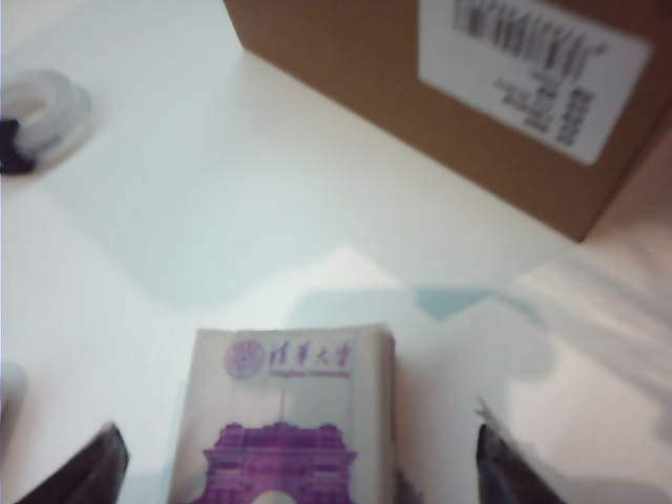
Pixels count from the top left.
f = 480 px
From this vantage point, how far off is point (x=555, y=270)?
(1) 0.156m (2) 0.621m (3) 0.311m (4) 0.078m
(1) 0.156m
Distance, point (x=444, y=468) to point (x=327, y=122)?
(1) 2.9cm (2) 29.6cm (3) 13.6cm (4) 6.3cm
(3) 13.6cm
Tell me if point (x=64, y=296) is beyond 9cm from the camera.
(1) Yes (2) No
(1) Yes
